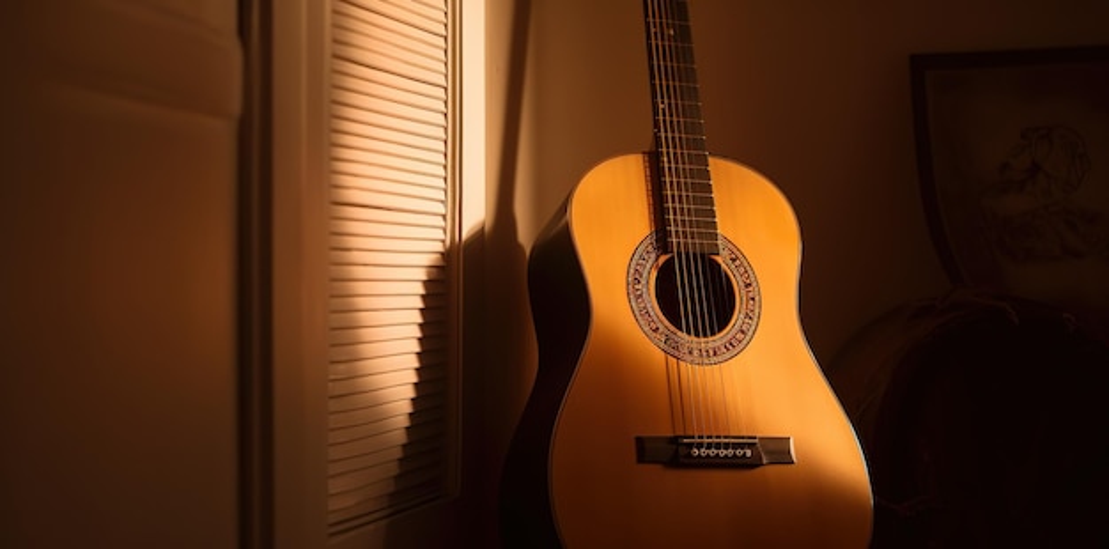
Exceeds 0.9 feet in width: the guitar soundhole near [695, 301]? Answer yes or no. -> no
What depth would a depth sensor at the camera report for the guitar bridge? Reply in plain English. -> The guitar bridge sits about 5 feet away.
